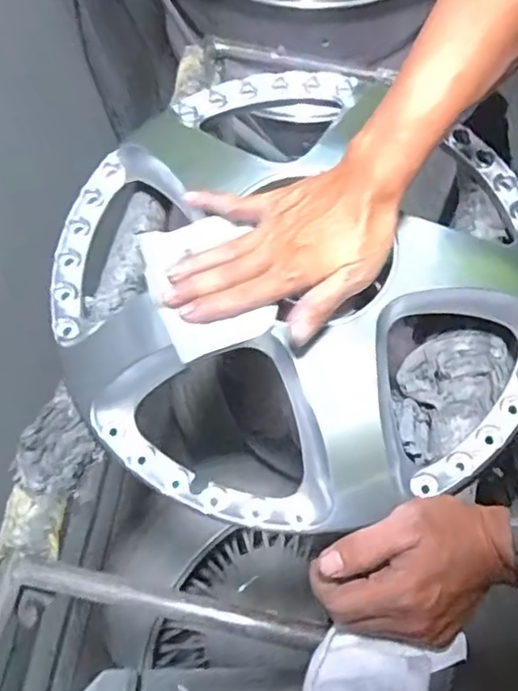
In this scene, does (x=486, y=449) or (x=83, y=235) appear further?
(x=83, y=235)

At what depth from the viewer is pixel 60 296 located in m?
0.51

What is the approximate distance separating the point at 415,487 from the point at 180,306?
0.716 ft

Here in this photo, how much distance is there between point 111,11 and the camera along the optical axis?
1.03 metres

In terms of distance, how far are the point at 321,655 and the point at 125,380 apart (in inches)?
9.11

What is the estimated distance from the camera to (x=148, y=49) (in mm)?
1104

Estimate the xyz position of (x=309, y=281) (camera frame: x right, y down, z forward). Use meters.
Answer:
(0.039, -0.048, 0.419)

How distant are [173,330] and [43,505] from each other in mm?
164

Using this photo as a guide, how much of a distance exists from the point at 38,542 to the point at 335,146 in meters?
0.39

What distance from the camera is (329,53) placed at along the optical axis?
0.84m

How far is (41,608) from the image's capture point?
49.1cm

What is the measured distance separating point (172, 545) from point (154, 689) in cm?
34.7

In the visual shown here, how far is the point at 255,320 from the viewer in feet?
1.45

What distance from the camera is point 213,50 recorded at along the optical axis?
2.024ft

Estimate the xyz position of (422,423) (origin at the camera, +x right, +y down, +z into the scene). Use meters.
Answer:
(0.144, 0.064, 0.509)

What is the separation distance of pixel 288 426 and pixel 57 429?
0.41 meters

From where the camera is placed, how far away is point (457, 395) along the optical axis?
47.6 cm

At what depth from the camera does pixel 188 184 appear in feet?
1.59

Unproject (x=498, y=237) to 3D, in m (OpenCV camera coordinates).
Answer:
(0.224, -0.103, 0.527)
